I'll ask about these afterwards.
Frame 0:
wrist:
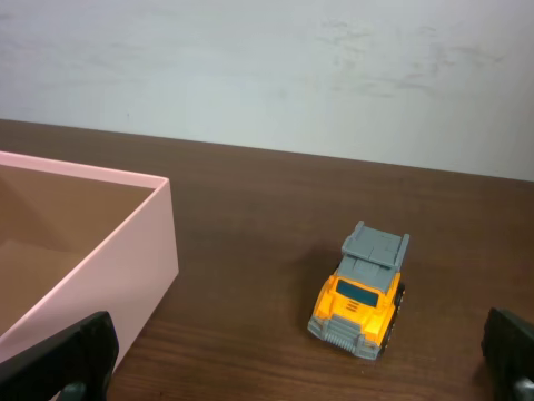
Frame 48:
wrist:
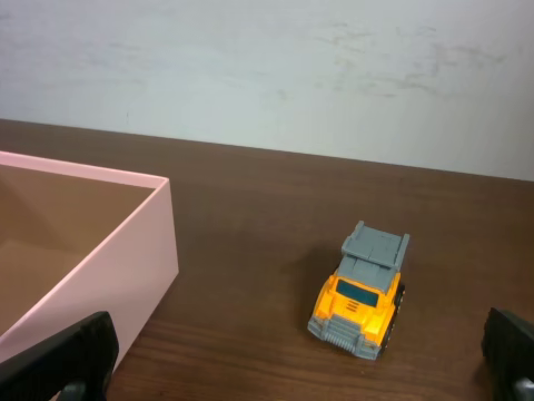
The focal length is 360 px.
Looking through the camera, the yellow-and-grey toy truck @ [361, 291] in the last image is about 10.6 inches away.
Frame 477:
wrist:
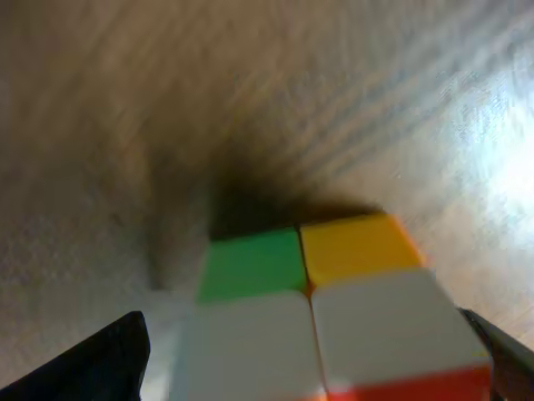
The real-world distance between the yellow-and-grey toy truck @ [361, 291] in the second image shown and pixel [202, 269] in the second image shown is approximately 6.5 inches.
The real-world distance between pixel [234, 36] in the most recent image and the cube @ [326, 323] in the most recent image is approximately 2.4 inches.
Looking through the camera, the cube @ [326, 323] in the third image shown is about 2.6 inches away.
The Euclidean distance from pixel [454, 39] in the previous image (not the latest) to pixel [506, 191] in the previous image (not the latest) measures 9.7 inches.
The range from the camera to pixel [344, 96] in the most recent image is 3.2 inches.
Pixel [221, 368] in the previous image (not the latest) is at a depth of 10.6 inches.
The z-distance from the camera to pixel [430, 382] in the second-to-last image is 10.3 inches.
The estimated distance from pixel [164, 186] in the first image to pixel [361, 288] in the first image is 6.8 inches.
